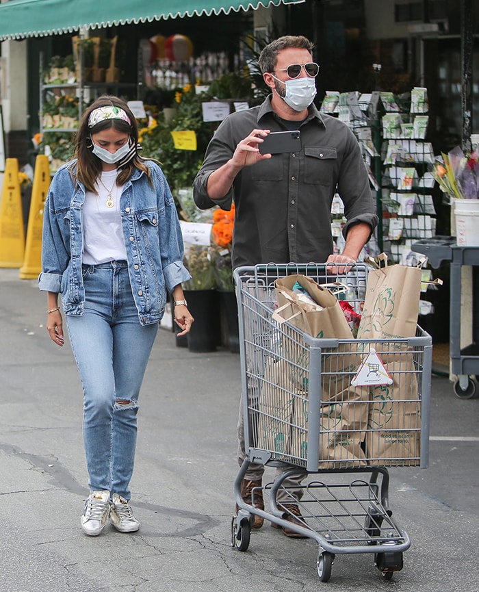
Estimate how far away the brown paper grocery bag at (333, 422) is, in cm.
796.9
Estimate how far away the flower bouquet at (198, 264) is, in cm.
1793.7
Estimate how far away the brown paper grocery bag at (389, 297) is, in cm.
821.9
